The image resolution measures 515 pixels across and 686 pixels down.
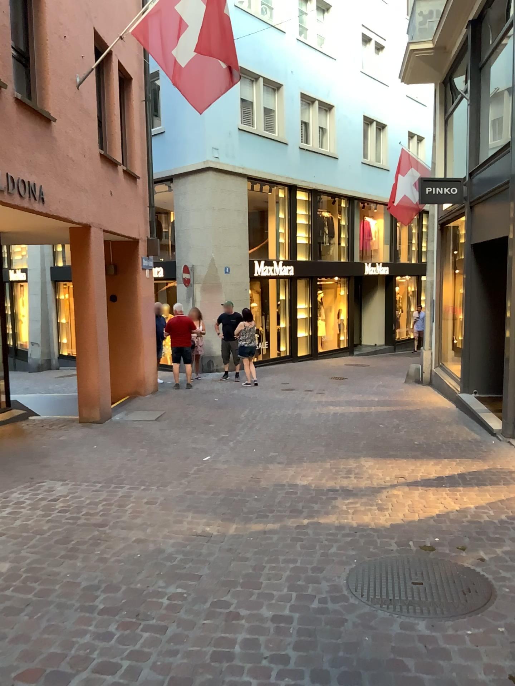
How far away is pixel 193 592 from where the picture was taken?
2783 mm

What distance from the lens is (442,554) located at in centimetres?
319

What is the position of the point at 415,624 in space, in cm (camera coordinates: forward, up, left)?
(246, -124, -68)

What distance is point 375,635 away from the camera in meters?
2.38

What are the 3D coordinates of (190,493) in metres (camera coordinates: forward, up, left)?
(4.43, -1.22, 0.51)

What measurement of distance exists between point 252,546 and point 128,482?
5.38 feet

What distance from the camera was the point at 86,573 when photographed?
2.96 meters

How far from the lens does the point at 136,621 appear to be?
8.20 ft

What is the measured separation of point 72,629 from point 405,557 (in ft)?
5.82

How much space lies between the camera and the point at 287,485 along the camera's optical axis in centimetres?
464

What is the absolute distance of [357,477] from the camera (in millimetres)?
4824

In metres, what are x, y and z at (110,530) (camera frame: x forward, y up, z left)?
(3.58, -1.22, 0.91)

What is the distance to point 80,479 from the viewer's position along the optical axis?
185 inches

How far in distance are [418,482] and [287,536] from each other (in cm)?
154

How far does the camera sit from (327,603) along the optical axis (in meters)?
2.68
